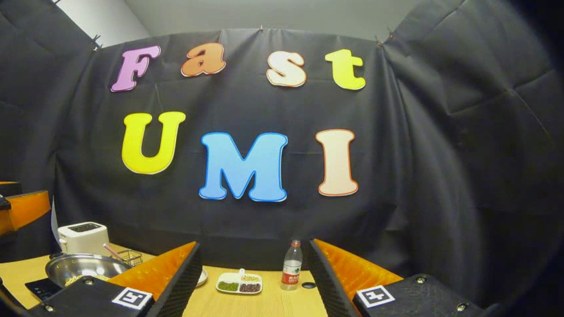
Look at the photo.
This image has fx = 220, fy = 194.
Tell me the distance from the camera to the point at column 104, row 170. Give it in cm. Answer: The estimated depth of the point at column 104, row 170 from the camera is 75.0 centimeters.
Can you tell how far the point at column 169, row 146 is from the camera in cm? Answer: The range from the camera to the point at column 169, row 146 is 82.0 centimeters.
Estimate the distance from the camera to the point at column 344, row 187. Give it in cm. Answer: Measured from the camera, the point at column 344, row 187 is 82.7 centimeters away.
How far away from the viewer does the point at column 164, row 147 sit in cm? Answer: The point at column 164, row 147 lies at roughly 81.6 centimeters from the camera.
